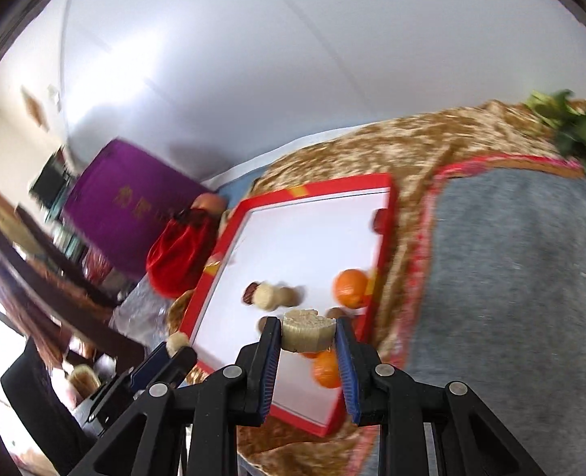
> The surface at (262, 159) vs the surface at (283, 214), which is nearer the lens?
The surface at (283, 214)
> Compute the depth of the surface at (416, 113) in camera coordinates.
~31 cm
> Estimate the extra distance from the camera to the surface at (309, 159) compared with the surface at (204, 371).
~13 cm
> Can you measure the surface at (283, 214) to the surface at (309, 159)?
~11 cm
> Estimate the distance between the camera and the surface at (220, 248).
~39 cm
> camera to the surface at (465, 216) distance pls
~18 cm
